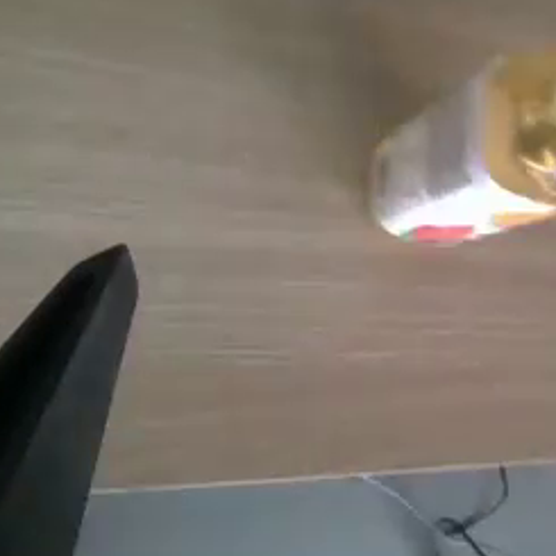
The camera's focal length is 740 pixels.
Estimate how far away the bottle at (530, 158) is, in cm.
30.9
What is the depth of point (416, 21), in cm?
44.3
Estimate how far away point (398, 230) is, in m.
0.411
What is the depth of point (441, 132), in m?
0.345
